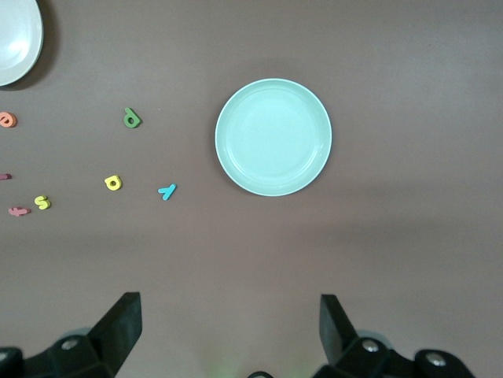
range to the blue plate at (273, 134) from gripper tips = 40.7 centimetres.
